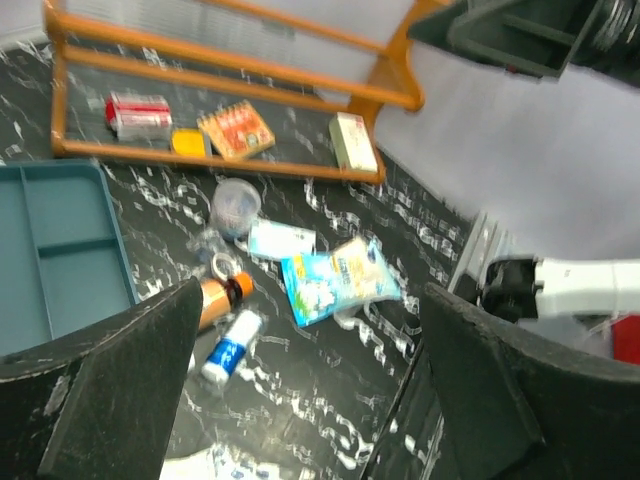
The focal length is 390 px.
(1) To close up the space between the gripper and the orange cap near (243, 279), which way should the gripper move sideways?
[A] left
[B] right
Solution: A
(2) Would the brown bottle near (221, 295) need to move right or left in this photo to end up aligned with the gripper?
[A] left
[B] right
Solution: B
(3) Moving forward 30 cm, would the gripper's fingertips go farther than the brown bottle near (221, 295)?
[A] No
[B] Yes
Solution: B
